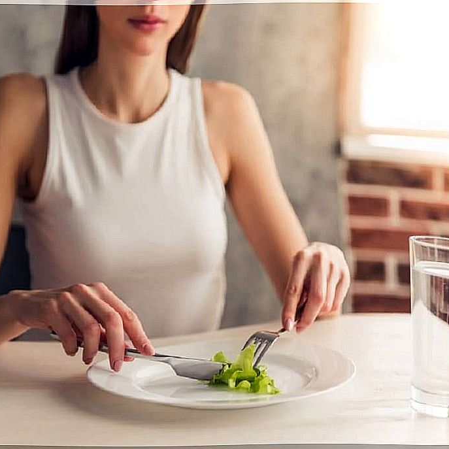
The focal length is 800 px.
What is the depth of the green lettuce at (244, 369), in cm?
52.6
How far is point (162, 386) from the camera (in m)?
0.539
